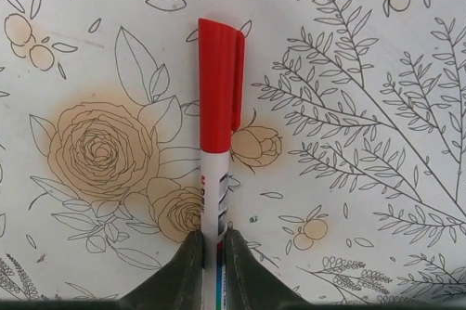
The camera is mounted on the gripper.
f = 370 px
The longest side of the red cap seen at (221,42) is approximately 4.0 cm.
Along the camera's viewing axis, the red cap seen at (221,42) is 11.0 cm out.
